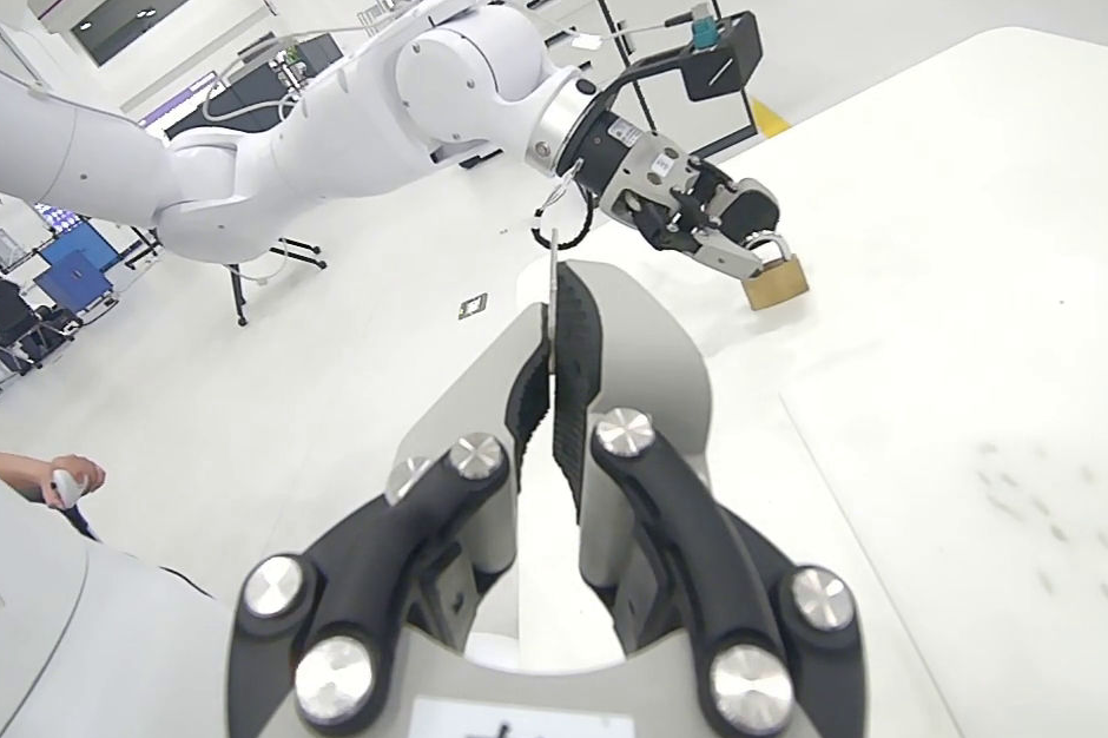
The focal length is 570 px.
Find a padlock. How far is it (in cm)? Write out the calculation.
Location: (783, 278)
Edges: (745, 279), (799, 259)
Span in pixels = √((799 − 745)² + (279 − 259)²) = 58 px
True span ≈ 4.0 cm
Distance from the camera = focal length × true span ÷ span in pixels = 570 × 4.0 ÷ 58 = 39.3 cm
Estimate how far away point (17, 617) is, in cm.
25.1
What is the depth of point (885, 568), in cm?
26.2
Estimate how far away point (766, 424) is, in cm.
35.9
